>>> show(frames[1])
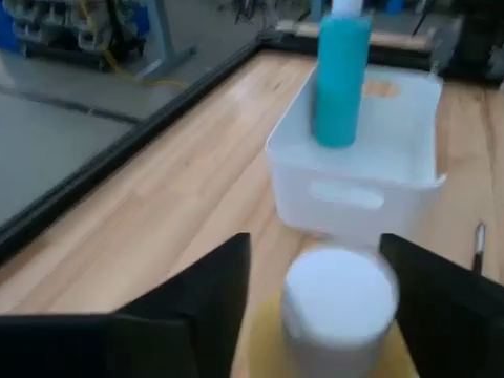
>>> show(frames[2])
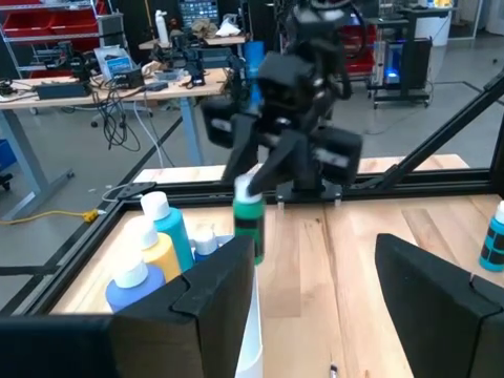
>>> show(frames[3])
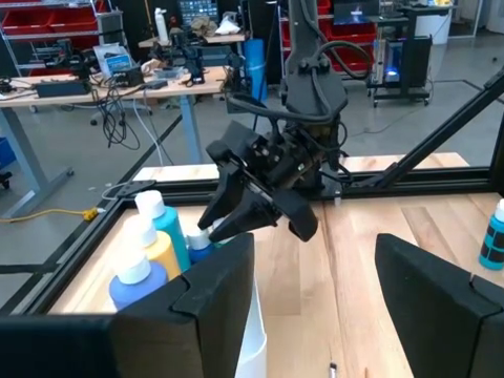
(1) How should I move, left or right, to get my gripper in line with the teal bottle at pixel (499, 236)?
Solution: Right.
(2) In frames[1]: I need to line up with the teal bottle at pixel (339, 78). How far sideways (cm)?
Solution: 4.2 cm right.
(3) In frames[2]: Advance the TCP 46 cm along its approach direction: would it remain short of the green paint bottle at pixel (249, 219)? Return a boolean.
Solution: False
